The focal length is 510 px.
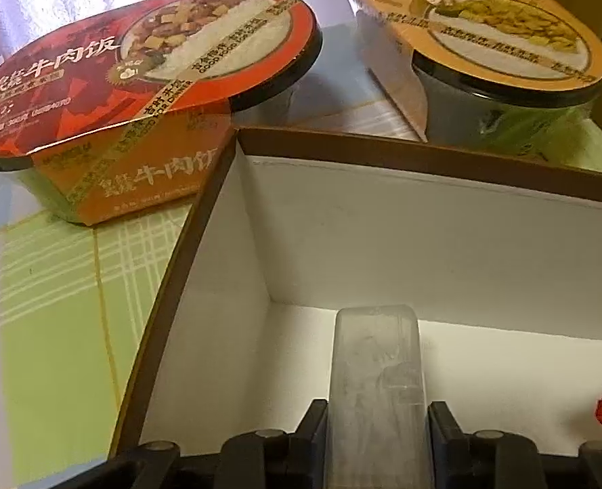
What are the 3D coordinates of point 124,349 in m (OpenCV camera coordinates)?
(-0.093, 0.052, 0.247)

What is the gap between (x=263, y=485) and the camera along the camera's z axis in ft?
0.258

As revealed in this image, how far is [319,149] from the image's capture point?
0.167 m

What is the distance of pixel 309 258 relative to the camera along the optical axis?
0.713ft

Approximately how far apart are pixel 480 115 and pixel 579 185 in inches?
4.09

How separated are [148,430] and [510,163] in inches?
5.33

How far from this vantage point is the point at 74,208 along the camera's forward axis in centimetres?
26.7

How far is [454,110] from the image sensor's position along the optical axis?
25.1 centimetres

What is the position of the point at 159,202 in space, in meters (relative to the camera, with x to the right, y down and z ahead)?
(-0.084, -0.026, 0.291)

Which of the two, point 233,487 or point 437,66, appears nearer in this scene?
point 233,487

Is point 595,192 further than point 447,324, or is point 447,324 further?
point 447,324

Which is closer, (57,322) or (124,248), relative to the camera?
(57,322)

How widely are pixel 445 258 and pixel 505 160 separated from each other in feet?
0.191

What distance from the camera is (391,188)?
173 mm

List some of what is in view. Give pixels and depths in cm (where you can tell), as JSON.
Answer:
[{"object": "red rice bowl", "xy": [141, 82], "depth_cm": 23.1}, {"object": "white-lined box", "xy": [527, 238], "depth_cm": 17.7}, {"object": "orange bowl", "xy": [480, 34], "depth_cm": 24.8}, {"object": "clear plastic case", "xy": [376, 401]}]

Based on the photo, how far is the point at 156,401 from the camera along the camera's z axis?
0.412ft

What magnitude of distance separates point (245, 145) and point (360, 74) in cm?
22.2

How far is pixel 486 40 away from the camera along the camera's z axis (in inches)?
9.61
